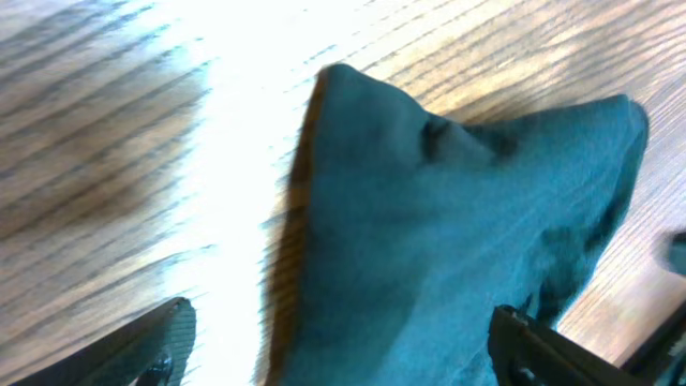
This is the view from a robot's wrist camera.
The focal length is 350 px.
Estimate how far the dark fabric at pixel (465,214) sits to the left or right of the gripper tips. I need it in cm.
6.0cm right
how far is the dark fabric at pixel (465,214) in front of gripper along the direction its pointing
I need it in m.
About 0.078m
